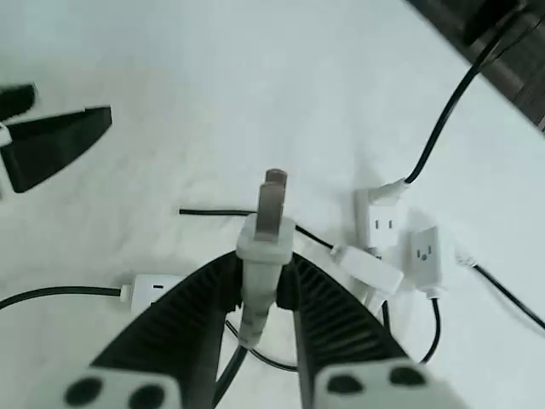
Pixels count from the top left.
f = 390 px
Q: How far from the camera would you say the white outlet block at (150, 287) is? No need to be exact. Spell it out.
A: two hundred ninety-two millimetres
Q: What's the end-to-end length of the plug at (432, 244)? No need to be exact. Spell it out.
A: fifty-eight millimetres
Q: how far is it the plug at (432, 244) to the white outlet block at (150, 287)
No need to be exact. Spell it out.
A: two hundred twenty-four millimetres
